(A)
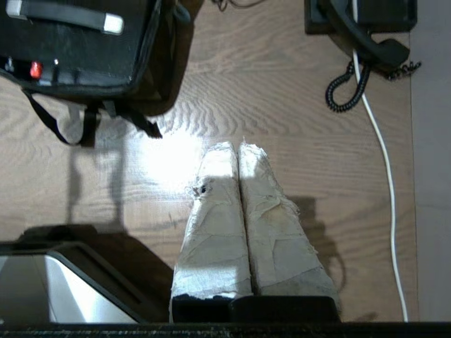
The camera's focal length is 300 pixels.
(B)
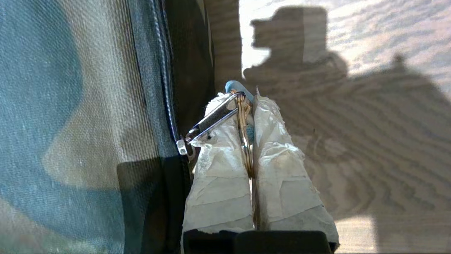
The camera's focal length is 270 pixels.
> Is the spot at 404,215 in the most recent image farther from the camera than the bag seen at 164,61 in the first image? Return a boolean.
False
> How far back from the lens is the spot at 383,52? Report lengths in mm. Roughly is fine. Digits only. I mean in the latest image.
246
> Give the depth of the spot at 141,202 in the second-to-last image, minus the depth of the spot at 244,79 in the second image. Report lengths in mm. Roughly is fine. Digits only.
370
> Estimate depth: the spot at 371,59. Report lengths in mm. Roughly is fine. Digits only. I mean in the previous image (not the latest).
600
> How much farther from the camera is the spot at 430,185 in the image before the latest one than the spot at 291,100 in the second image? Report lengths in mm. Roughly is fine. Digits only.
333
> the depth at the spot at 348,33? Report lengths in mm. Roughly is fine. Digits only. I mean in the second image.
243
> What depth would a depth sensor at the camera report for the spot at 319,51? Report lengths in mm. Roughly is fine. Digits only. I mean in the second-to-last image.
639
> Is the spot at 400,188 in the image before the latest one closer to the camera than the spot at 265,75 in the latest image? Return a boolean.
False
